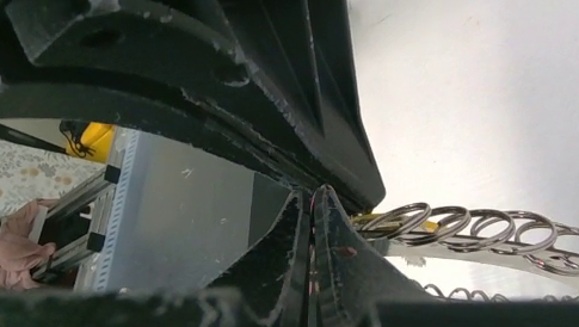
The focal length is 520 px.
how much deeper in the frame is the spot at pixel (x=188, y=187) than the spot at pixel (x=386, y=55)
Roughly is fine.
approximately 20 centimeters
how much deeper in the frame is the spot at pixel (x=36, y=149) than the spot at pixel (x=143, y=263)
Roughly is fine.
approximately 181 centimeters
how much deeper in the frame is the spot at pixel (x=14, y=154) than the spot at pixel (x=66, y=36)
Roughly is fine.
approximately 238 centimeters
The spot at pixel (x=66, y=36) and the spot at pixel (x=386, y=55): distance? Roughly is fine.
approximately 45 centimeters
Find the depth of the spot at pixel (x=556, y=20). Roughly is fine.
approximately 38 centimeters
